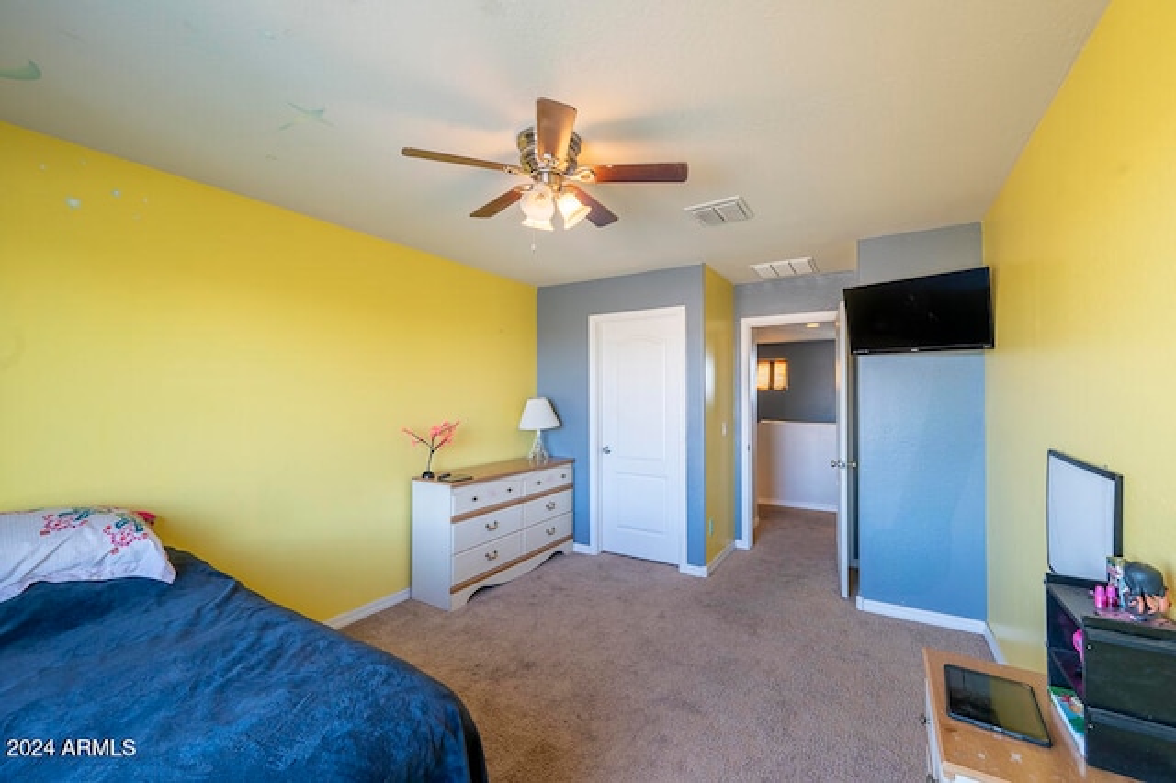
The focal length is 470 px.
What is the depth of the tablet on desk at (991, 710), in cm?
117.1
